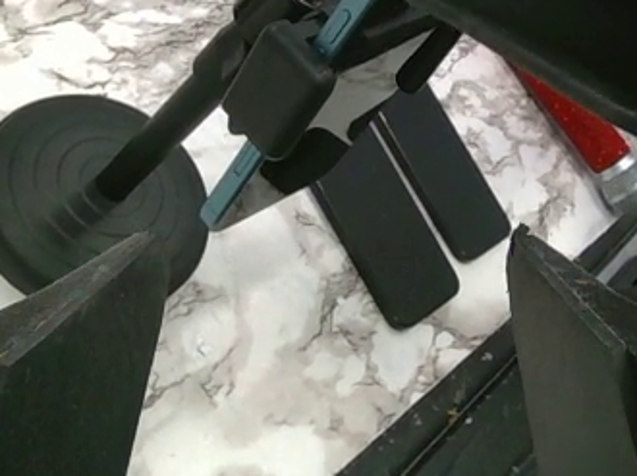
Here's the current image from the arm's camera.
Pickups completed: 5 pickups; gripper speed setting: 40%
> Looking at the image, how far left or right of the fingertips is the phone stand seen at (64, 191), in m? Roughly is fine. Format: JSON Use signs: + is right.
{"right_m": -0.13}
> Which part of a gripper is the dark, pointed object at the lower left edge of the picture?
finger
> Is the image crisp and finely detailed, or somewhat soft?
somewhat soft
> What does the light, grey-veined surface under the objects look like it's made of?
marble or a marble-look material
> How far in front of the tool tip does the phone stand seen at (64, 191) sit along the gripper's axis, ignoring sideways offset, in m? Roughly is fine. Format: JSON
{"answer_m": 0.12}
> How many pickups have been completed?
5 pickups
